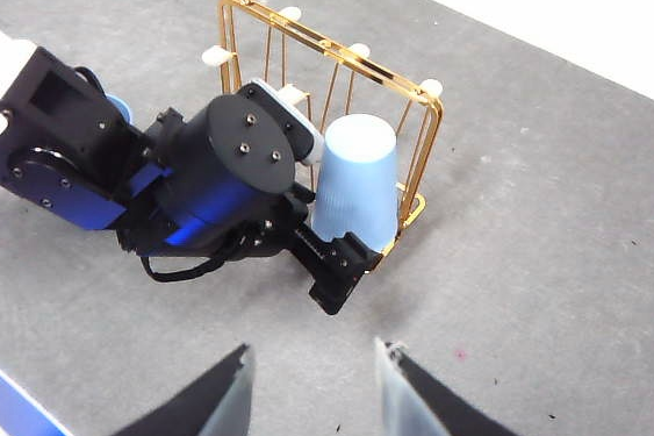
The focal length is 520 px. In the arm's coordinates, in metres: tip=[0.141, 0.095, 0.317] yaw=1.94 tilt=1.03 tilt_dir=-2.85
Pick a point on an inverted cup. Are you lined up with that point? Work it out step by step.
Inverted cup: pixel (357, 177)
Going straight down, the gripper lands: below the picture
Offset right in the picture: about 0.043 m
Offset up in the picture: about 0.231 m
Picture right, in the arm's axes = (cos(yaw), sin(yaw)) = (cos(1.94), sin(1.94)) = (-0.361, 0.933)
Picture up, in the arm's axes = (-sin(yaw), cos(yaw)) = (-0.933, -0.361)
Move = offset right * picture right + offset up * picture up = 0.043 * (-0.361, 0.933) + 0.231 * (-0.933, -0.361) = (-0.231, -0.043) m
Goal = tip + move = (0.141, 0.095) + (-0.231, -0.043) = (-0.090, 0.052) m
Length of the move = sqrt((-0.231)^2 + (-0.043)^2) = 0.235 m
Lined up (within 0.02 m)? 0.235 >= 0.02, so no
